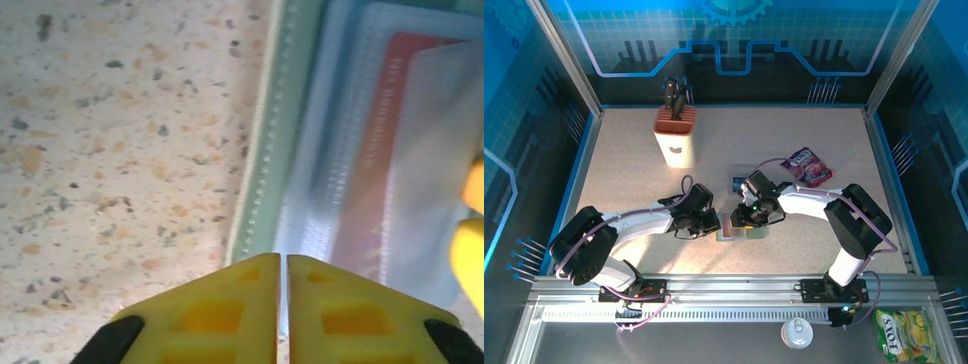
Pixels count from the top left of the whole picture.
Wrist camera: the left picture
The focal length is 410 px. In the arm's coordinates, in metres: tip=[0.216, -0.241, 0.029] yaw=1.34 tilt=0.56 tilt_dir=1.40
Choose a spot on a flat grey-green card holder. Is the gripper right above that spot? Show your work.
Flat grey-green card holder: at (281, 85)
Going straight down, the gripper lands at: (254, 240)
Gap right in the image ≈ 0.008 m
Gap up in the image ≈ 0.040 m
Image right, in the arm's axes = (cos(yaw), sin(yaw)) = (cos(1.34), sin(1.34)) = (0.229, 0.973)
Image up, in the arm's axes = (-sin(yaw), cos(yaw)) = (-0.973, 0.229)
Move = gap right × image right + gap up × image up = 0.008 × (0.229, 0.973) + 0.040 × (-0.973, 0.229) = (-0.037, 0.017) m
Target = tip + move = (0.216, -0.241) + (-0.037, 0.017) = (0.179, -0.224) m
Length of the move = √((-0.037)² + 0.017²) = 0.041 m
Lined up (within 0.02 m)? 0.041 ≥ 0.02, so no
